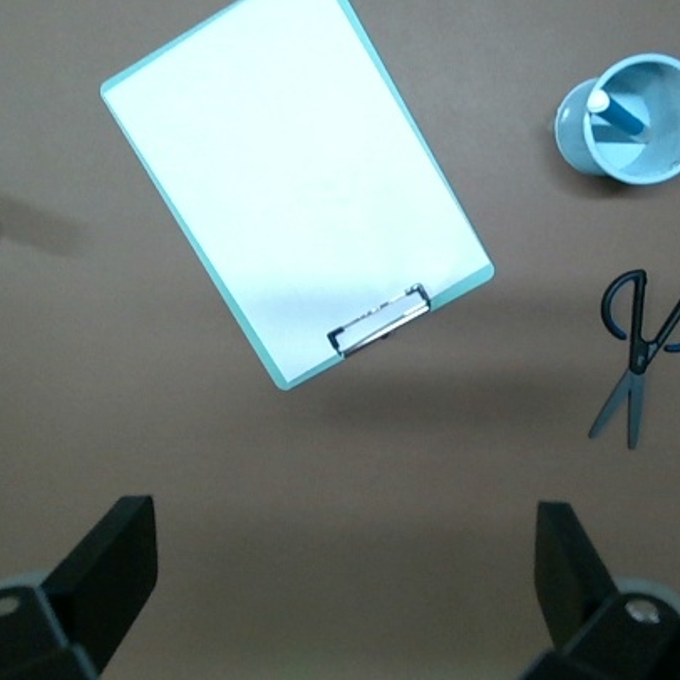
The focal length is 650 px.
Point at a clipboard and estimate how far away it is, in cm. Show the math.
Position in the image: (268, 126)
Edge pixels: (208, 18), (390, 331)
Apparent span = √((390 - 208)² + (331 - 18)²) = 362 px
Actual span ≈ 30.7 cm
Distance from the camera = focal length × actual span / apparent span = 650 × 30.7 / 362 = 55.1 cm
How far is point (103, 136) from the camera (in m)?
0.56
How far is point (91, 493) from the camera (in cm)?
60.8
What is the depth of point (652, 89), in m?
0.50
